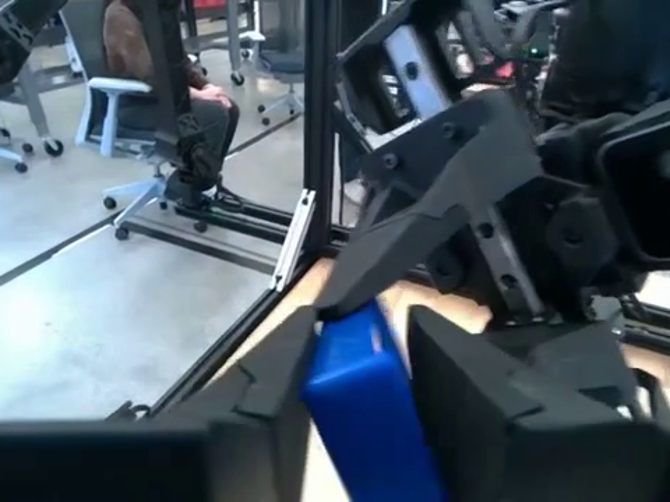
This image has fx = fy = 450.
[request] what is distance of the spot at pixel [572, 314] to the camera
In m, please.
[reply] 0.159
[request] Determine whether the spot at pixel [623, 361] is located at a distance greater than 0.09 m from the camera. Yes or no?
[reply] Yes
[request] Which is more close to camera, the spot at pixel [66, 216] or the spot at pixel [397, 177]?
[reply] spot at pixel [397, 177]
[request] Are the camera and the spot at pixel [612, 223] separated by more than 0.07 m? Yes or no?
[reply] Yes
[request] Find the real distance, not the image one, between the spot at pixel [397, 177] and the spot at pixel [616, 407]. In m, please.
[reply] 0.099
